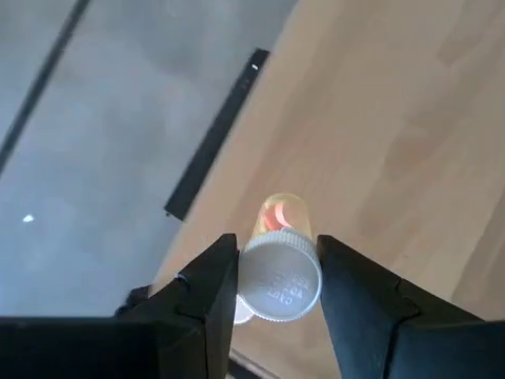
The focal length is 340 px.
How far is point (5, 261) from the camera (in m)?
1.434
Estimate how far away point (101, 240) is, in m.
1.347
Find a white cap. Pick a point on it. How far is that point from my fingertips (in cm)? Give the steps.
Where the fingertips would meet: at (283, 252), depth ≈ 11.0 cm
White cap: at (281, 272), depth ≈ 9.3 cm
Ahead = object depth - fingertip depth = 9.3 - 11.0 = -1.7 cm
Right of the fingertips ≈ -0.2 cm
Down from the fingertips ≈ 0.3 cm
Total distance = √(ahead² + right² + down²) = √((-1.7)² + (-0.2)² + 0.3²) = 1.7 cm
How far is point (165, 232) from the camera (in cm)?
129.0
